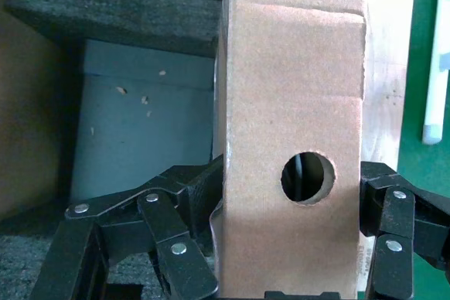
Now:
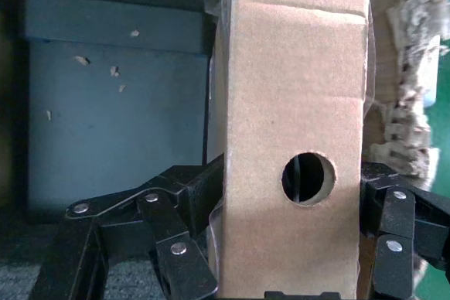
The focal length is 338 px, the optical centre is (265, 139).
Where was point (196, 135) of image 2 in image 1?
[205, 155]
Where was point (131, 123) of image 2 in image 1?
[154, 142]
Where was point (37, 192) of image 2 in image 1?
[77, 191]
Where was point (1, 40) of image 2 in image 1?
[65, 73]
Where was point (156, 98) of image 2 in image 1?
[176, 123]
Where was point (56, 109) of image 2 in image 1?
[98, 127]
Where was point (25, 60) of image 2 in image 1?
[80, 89]
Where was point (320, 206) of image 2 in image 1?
moved
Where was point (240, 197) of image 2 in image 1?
moved
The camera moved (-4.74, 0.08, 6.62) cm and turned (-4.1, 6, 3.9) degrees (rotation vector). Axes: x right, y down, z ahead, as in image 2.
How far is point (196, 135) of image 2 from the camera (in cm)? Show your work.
Same point in image 1: (205, 155)
Lens distortion: small
Corrected for the turn = (205, 155) rotated by (4.1, -6, -3.9) degrees = (168, 136)
Parallax in x = 168 - 196 = -28 px
Pixels from centre = 168 - 265 = -97 px
Depth = (focal length · move right - pixels from centre · move ahead) / parallax = (338 · (-4.74) - (-97) · 6.62) / (-28) = (-1602.12 - (-642.14)) / (-28) = -959.98 / (-28) = 34.3 cm
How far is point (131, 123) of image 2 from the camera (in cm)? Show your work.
Same point in image 1: (154, 142)
Lens distortion: small
Corrected for the turn = (154, 142) rotated by (4.1, -6, -3.9) degrees = (113, 127)
Parallax in x = 113 - 131 = -18 px
Pixels from centre = 113 - 265 = -152 px
Depth = (focal length · move right - pixels from centre · move ahead) / parallax = (338 · (-4.74) - (-152) · 6.62) / (-18) = (-1602.12 - (-1006.24)) / (-18) = -595.88 / (-18) = 33.1 cm
